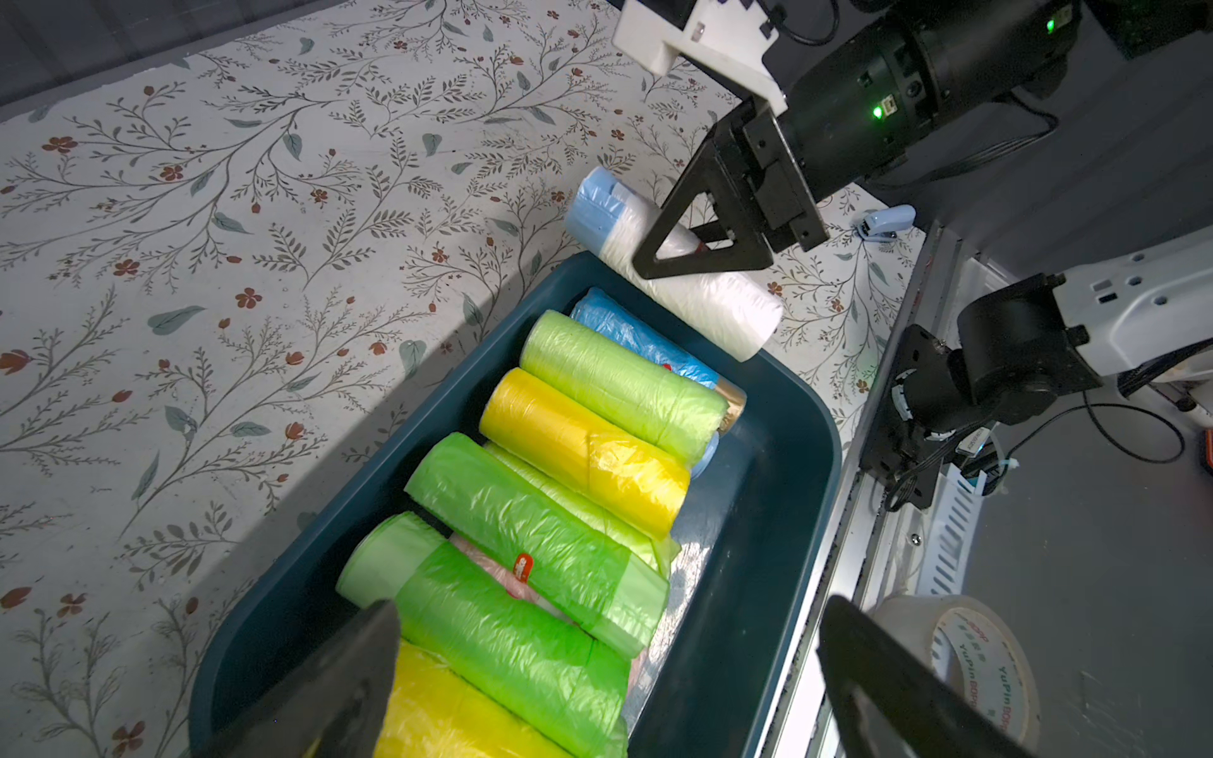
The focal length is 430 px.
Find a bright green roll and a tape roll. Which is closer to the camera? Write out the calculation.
Bright green roll: at (651, 401), depth ≈ 26.6 cm
Tape roll: at (958, 638), depth ≈ 33.5 cm
Comparison: 26.6 < 33.5
Closer to the camera: bright green roll
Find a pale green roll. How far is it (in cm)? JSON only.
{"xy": [654, 551], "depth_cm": 25.8}
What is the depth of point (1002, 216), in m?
0.549
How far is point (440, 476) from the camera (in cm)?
22.3
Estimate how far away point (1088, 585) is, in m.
0.403
